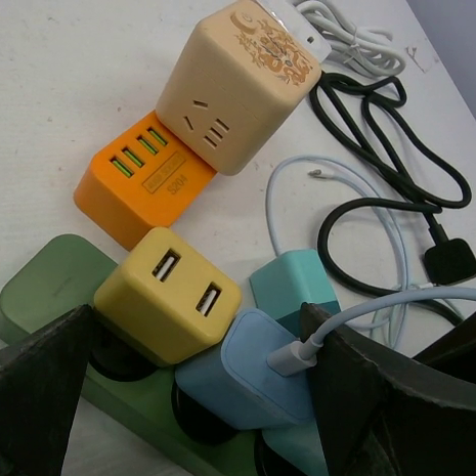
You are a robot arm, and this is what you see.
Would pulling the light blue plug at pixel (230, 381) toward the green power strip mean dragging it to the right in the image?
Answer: No.
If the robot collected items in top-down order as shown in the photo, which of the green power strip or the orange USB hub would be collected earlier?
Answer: The orange USB hub.
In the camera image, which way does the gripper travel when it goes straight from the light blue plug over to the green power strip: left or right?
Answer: Left.
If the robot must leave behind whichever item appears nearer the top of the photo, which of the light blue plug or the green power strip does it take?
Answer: The light blue plug.
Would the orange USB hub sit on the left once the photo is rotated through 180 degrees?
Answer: No.
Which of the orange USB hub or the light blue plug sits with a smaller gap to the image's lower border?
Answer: The light blue plug.
